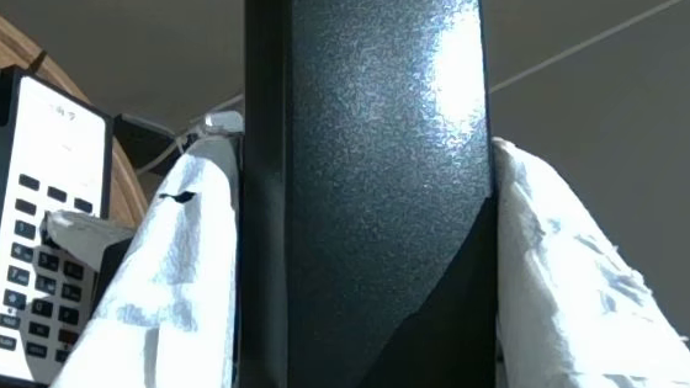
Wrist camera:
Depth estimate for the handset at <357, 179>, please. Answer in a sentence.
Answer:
The camera sees the handset at <357, 179> at a depth of 4.2 in.
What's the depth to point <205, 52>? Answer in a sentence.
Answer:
Seen from the camera, point <205, 52> lies at a depth of 33.6 in.
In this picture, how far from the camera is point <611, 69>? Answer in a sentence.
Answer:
The photo places point <611, 69> at a depth of 41.4 in.
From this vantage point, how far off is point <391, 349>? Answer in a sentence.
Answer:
From the lens, point <391, 349> is about 4.0 in away.
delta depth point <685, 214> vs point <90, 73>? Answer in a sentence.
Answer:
How much farther point <685, 214> is than point <90, 73> from the camera: 5.1 in.
